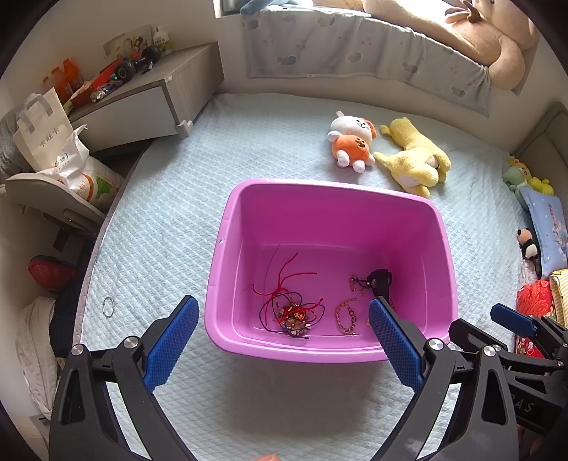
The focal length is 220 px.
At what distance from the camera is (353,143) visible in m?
0.527

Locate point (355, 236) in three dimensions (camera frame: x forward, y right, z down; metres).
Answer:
(0.439, 0.148, -0.002)

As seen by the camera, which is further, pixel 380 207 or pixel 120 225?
pixel 120 225

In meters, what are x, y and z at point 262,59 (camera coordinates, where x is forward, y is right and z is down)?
(0.667, -0.088, -0.725)

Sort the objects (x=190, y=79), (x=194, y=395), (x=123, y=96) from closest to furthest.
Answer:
(x=194, y=395) < (x=123, y=96) < (x=190, y=79)

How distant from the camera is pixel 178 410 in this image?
1.033 ft

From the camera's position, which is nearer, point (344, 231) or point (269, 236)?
point (344, 231)

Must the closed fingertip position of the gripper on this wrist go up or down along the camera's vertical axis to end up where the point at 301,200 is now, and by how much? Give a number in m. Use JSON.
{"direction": "up", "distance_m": 0.097}

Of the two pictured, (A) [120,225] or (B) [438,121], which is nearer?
(A) [120,225]

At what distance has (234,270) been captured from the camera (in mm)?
320

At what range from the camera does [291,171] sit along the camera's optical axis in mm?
581

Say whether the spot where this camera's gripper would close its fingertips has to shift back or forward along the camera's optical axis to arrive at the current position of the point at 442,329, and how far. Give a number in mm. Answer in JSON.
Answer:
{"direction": "forward", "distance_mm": 113}

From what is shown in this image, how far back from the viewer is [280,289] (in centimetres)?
44.1

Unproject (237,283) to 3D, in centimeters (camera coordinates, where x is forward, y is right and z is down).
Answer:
(34.0, -7.5, 7.3)

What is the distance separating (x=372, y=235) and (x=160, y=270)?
0.487m

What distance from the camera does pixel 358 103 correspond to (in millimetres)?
783

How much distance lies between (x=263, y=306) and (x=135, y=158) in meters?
0.804

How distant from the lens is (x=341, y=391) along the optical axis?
34.6 centimetres

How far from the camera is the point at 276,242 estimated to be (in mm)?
479

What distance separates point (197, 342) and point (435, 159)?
31.93 inches

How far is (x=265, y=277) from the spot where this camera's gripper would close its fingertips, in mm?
330

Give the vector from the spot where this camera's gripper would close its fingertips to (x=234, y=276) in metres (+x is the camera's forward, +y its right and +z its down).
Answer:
(0.190, -0.075, 0.024)

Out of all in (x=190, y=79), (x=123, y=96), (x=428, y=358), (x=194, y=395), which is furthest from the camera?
(x=190, y=79)

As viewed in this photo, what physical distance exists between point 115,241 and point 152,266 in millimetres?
165

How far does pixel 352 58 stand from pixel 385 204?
2.306 ft

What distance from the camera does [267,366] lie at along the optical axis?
374 mm

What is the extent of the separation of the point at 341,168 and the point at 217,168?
0.358 meters
